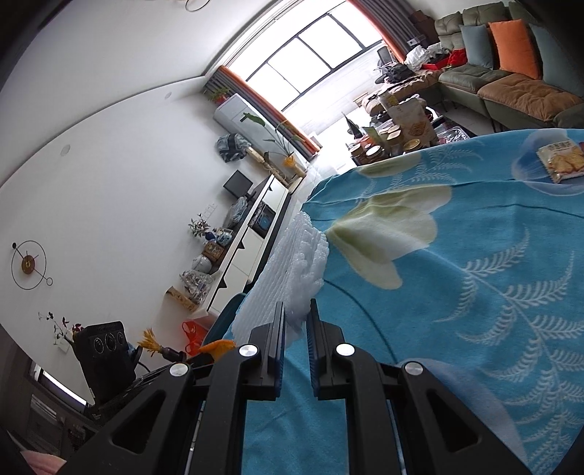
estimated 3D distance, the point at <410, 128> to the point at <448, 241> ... 2.8 feet
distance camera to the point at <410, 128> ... 2.4 feet
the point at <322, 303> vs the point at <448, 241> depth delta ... 0.2 feet
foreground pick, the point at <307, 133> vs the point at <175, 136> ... the point at <175, 136>
